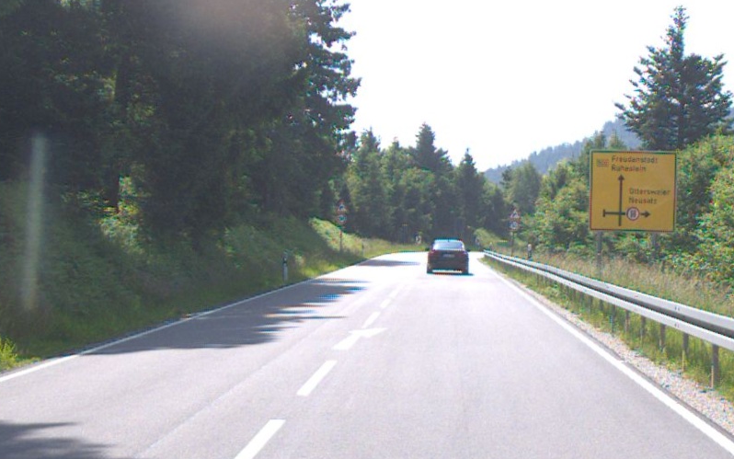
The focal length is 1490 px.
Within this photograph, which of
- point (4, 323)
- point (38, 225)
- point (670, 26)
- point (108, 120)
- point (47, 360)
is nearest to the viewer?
point (47, 360)

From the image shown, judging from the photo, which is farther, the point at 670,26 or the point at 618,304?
the point at 670,26

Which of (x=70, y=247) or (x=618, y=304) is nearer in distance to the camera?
(x=618, y=304)

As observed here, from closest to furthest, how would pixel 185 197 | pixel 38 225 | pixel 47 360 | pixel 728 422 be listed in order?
pixel 728 422 < pixel 47 360 < pixel 38 225 < pixel 185 197

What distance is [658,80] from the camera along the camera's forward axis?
7114 centimetres

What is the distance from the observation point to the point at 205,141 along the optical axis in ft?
148

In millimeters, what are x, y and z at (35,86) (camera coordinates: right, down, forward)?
(-7761, -3214, 35736)

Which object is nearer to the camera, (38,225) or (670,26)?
(38,225)

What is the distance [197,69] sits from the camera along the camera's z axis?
4464 centimetres

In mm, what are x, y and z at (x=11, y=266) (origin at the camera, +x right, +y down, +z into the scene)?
(-6332, 634, 27196)

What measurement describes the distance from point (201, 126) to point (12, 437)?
1366 inches

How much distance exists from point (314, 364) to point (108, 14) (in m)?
22.8

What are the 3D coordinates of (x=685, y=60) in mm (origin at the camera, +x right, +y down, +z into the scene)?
(15541, -7866, 71560)

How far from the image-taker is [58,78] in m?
40.3

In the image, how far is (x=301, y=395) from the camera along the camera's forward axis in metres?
14.3

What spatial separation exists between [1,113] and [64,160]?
2.03 metres

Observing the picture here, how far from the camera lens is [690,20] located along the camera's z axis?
2848 inches

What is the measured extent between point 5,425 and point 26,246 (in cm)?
1777

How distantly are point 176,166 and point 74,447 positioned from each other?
34.4m

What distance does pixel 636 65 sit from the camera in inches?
2902

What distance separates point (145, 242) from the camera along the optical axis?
4277 centimetres

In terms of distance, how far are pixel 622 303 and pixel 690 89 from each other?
48.5 meters

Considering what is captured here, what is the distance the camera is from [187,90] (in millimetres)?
44883
